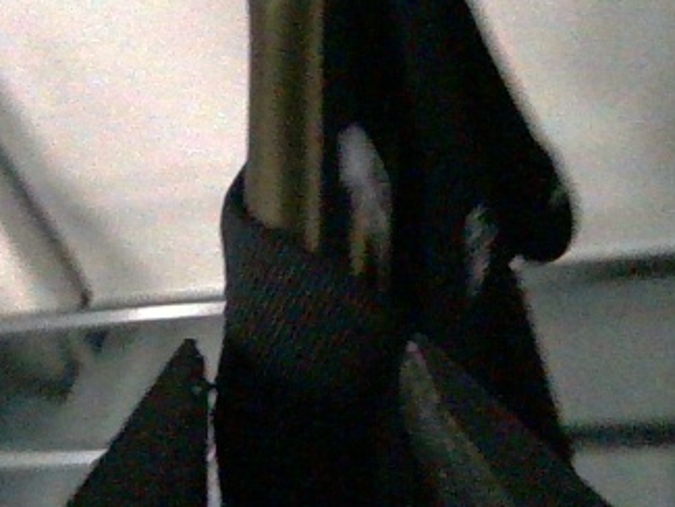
<question>Please report the distance between the lens and the clothes seen at (298, 329). I need it in metres. Use a full sentence.</question>
<answer>The depth of the clothes seen at (298, 329) is 0.091 metres.</answer>
<question>So which is further, the point at (374, 134) or the point at (547, 470)? Use a full sentence.</question>
<answer>Comparing the point at (547, 470) and the point at (374, 134), the more distant object is the point at (374, 134).</answer>
<question>what depth is the point at (183, 441) at
I need it in metres. Use a full sentence.</question>
<answer>From the viewpoint of this photo, the point at (183, 441) is 0.080 metres away.</answer>
<question>So how far away from us is the point at (237, 354) in this picture? I need it in metres. Use a full sentence.</question>
<answer>The point at (237, 354) appears at a camera distance of 0.092 metres.</answer>
<question>is the point at (358, 456) closer than 0.2 metres to the camera
Yes or no?</question>
<answer>Yes</answer>
<question>depth from camera for the point at (150, 424)
I need it in metres. Use a full sentence.</question>
<answer>Looking through the camera, the point at (150, 424) is about 0.080 metres away.</answer>
